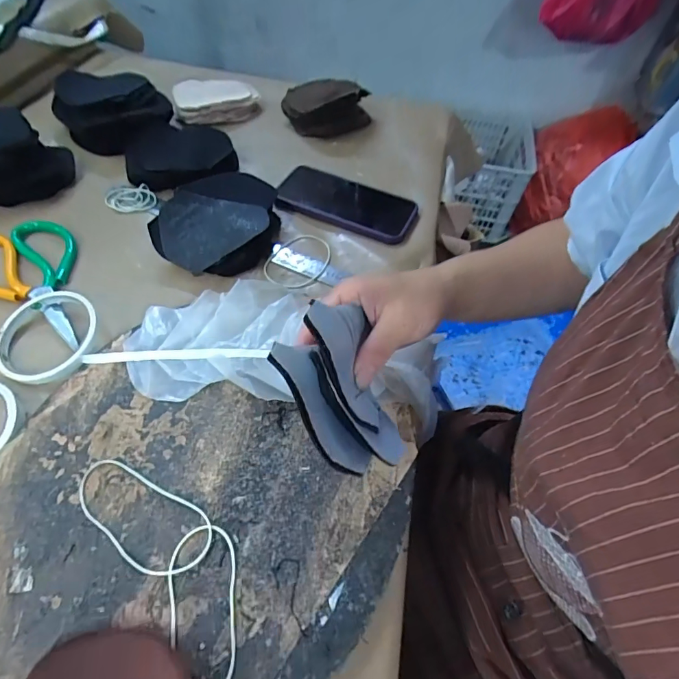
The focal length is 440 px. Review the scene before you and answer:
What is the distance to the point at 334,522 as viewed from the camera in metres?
0.307

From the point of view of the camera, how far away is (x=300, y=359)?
0.251m

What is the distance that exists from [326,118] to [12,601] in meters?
0.590

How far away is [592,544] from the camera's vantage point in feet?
0.749

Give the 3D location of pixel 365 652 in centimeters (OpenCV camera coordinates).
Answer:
(1.6, 19.7, 27.5)

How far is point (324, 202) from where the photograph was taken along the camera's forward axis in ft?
1.676

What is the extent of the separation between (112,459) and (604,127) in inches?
56.14

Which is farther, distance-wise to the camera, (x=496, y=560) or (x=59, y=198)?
(x=59, y=198)

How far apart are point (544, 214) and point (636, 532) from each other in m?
1.267

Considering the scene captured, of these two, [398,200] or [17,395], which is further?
[398,200]

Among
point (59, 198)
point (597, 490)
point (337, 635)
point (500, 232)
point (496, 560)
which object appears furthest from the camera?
point (500, 232)

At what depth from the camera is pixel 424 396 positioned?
0.387m

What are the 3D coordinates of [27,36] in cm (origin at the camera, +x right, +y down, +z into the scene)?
(-36.3, -35.2, 50.8)

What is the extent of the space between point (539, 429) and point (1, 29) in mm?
697

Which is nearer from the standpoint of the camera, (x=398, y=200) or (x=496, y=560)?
(x=496, y=560)

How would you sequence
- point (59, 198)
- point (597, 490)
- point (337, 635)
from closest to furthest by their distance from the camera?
point (597, 490) < point (337, 635) < point (59, 198)

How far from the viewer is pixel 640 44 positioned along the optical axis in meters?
1.133

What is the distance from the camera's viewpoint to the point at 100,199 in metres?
0.490

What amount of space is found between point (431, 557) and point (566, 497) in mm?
183

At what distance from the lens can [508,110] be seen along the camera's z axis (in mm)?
1398

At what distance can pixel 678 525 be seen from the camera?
190 mm

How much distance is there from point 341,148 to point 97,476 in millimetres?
503

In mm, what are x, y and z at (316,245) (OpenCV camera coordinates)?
(-26, -105, 492)
